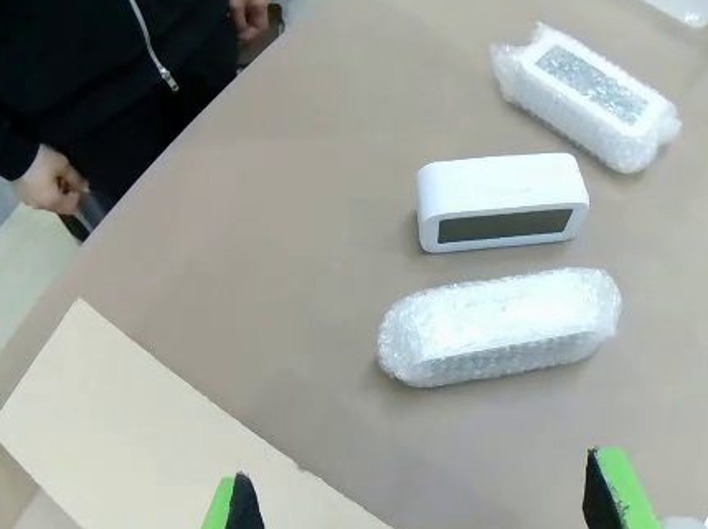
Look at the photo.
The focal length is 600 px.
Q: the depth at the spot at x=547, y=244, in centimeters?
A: 50.1 centimeters
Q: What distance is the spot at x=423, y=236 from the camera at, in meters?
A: 0.477 meters
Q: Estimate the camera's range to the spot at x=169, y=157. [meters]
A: 0.572 meters
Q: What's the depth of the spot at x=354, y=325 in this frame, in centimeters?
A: 48.4 centimeters
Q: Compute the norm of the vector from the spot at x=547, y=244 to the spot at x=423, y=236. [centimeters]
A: 11.4 centimeters
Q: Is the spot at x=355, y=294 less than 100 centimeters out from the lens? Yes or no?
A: yes
